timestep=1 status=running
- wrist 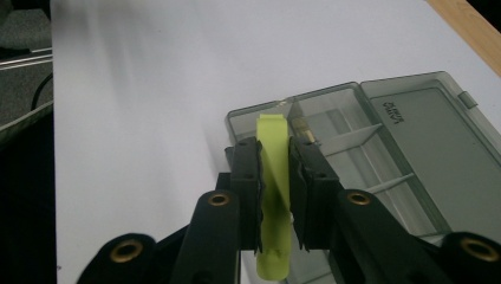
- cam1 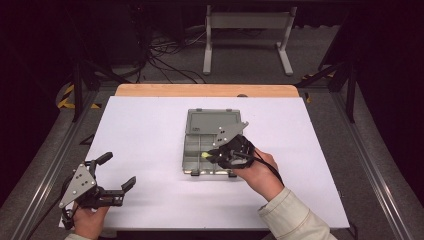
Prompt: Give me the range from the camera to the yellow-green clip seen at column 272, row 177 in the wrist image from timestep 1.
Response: 8.9 cm

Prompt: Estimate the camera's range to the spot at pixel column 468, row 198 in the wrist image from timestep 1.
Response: 23.8 cm

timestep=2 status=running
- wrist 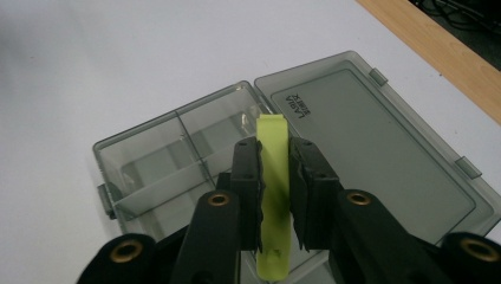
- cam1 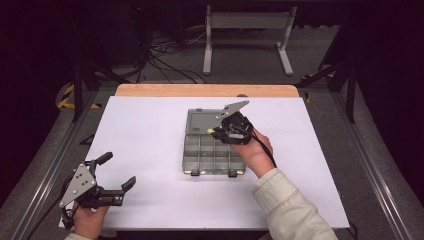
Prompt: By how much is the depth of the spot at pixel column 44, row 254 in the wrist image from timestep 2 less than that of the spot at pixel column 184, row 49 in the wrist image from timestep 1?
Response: 11.5 cm

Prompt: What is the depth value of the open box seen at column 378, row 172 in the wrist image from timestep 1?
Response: 24.5 cm

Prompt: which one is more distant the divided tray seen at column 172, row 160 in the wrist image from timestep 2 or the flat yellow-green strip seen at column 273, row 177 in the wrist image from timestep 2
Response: The divided tray

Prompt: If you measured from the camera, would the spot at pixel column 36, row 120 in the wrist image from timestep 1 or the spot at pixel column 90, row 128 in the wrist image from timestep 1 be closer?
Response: The spot at pixel column 90, row 128 in the wrist image from timestep 1

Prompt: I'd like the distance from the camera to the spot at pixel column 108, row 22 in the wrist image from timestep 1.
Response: 31.4 cm

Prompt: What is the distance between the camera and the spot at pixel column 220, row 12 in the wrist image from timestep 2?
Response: 31.8 cm

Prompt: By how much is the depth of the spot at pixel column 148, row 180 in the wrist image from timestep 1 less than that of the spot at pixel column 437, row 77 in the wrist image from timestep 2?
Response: 5.8 cm

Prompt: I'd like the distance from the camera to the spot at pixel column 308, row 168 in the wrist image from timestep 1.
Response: 7.5 cm

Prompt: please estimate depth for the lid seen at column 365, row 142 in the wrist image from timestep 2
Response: 23.9 cm

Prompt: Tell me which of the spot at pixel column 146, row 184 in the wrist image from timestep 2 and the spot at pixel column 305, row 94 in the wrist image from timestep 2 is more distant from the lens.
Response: The spot at pixel column 305, row 94 in the wrist image from timestep 2

